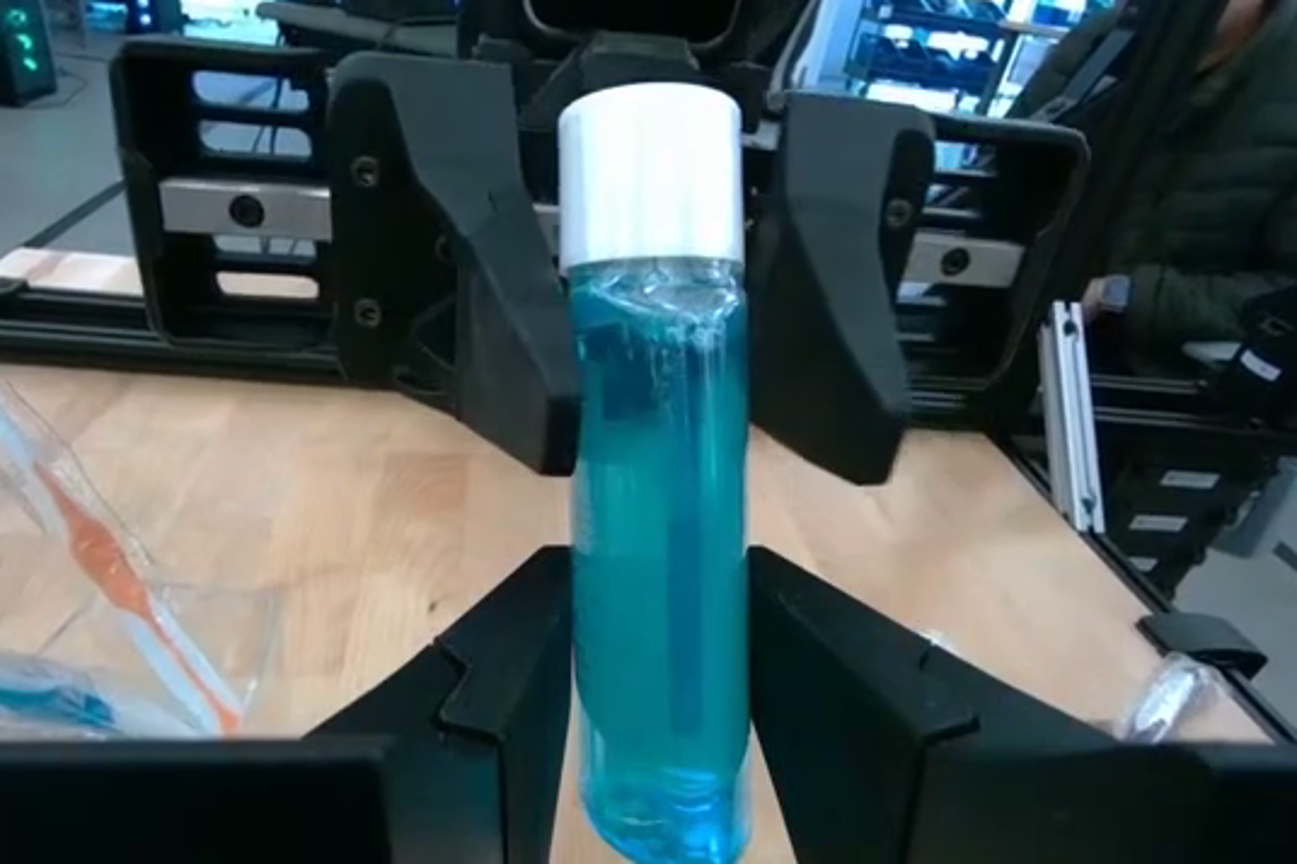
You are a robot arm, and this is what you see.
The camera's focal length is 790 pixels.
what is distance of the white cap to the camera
3.4 inches

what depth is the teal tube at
3.4 inches

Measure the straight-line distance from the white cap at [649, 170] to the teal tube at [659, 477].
1.3 inches

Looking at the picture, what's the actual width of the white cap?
0.8 inches

